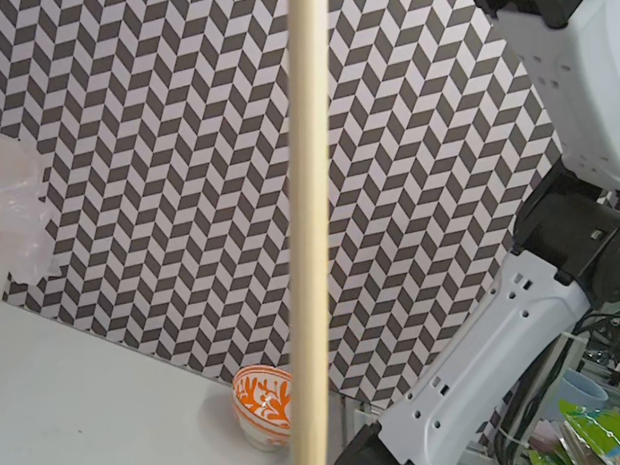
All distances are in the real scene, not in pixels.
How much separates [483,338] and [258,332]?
1.285ft

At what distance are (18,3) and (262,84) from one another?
0.308 metres

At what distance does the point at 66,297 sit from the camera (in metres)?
0.740

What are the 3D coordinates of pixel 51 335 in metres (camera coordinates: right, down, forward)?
(-0.319, 0.122, 0.643)

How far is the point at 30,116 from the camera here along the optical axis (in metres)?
0.670

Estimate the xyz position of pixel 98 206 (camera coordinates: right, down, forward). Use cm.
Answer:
(-28.3, -2.9, 70.4)

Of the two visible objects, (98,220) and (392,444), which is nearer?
(392,444)

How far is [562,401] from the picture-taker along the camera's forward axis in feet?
2.520

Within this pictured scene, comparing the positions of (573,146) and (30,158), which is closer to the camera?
(573,146)

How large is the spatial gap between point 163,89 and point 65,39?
0.131m

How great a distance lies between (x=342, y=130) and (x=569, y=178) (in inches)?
11.74

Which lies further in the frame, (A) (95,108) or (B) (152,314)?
(B) (152,314)

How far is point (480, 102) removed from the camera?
66.2cm

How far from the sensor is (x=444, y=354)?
44.2 cm

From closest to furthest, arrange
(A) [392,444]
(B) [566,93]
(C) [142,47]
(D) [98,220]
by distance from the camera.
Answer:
(B) [566,93] → (A) [392,444] → (C) [142,47] → (D) [98,220]

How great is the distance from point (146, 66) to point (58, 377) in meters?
0.360

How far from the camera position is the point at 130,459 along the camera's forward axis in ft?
1.710

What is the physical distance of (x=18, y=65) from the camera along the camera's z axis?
65.3cm

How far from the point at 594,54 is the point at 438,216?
392mm

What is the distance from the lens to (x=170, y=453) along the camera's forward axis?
549 millimetres

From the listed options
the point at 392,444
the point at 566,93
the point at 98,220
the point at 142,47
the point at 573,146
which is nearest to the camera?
the point at 566,93

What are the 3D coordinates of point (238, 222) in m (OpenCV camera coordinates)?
(-0.095, -0.010, 0.709)

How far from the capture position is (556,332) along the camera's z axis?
16.31 inches
